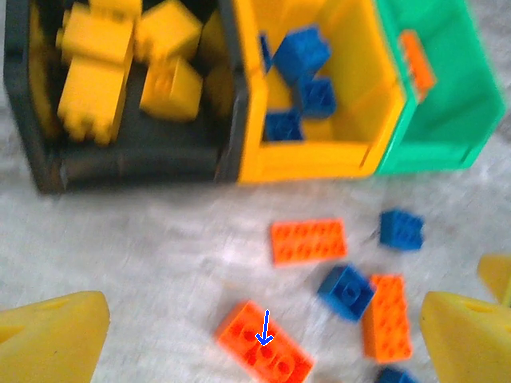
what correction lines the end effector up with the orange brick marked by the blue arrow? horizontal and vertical Right: 0.0 inches, down: 4.2 inches
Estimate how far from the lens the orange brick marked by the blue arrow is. 8.1 inches
